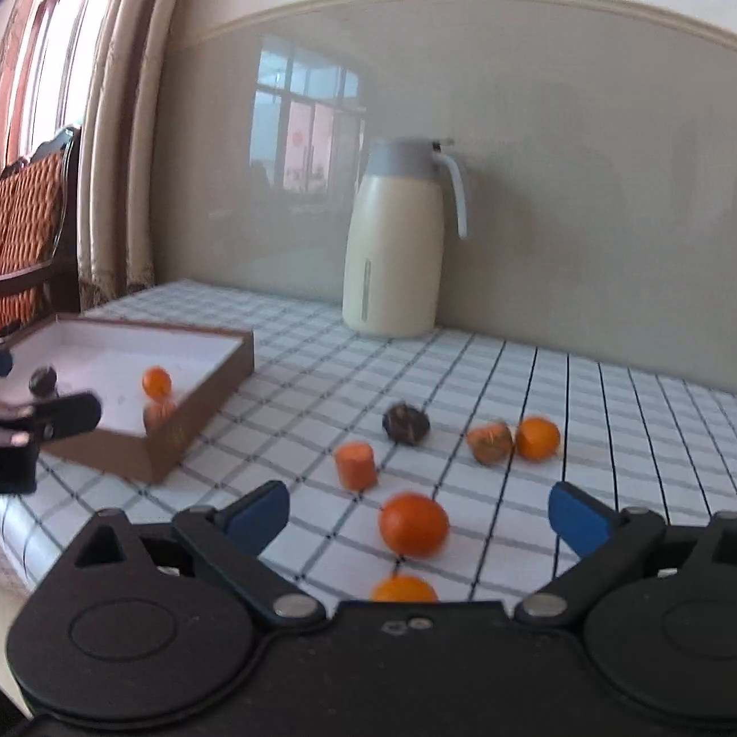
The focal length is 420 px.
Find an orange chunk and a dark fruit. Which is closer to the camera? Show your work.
Orange chunk: at (354, 465), depth: about 28.8 cm
Dark fruit: at (405, 424), depth: about 34.5 cm
Depths: 28.8 < 34.5
Closer: orange chunk
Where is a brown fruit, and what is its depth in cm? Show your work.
Pixel: (490, 443)
Edge pixels: (470, 451), (513, 437)
Span in the image = sqrt((513 - 470)^2 + (451 - 437)^2) = 45 px
Physical span: about 3.6 cm
Depth = focal length * physical span / span in the image = 420 * 3.6 / 45 = 33.6 cm
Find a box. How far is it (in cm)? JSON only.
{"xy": [166, 437], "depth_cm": 26.7}
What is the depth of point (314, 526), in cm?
25.7
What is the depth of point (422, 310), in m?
0.560
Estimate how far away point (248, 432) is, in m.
0.341
